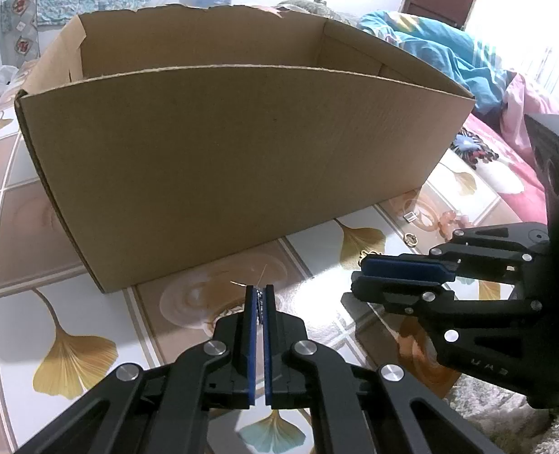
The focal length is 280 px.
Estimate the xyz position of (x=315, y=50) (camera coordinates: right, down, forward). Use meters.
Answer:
(0.052, -0.235, 0.317)

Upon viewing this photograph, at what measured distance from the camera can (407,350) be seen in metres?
0.15

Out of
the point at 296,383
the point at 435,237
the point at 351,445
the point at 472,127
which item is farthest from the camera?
the point at 472,127

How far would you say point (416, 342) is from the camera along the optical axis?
0.504 ft

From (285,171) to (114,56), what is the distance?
223mm

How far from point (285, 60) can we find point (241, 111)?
284 mm

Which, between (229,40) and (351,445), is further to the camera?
(229,40)

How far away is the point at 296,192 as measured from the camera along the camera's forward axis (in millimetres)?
147

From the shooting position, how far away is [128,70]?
0.714 feet

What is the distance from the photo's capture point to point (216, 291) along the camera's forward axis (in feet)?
0.49

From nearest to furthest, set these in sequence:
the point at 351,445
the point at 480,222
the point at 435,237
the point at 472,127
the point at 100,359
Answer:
the point at 351,445, the point at 100,359, the point at 435,237, the point at 480,222, the point at 472,127

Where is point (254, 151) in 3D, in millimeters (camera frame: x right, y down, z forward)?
(-10, -30, 106)

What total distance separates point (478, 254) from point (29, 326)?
25.9 centimetres

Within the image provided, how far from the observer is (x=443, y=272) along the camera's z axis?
0.14 meters

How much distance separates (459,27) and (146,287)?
322.8 cm

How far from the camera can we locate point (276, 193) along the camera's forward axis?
0.455 ft

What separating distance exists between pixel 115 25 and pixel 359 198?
26.8cm

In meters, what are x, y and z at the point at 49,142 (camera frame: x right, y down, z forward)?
(-0.065, -0.025, 0.057)

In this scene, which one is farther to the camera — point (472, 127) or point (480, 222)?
point (472, 127)

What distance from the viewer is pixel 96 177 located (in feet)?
0.25

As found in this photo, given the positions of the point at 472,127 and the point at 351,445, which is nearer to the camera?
the point at 351,445

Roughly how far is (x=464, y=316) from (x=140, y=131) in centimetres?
15.2

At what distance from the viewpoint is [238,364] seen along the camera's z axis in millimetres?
75
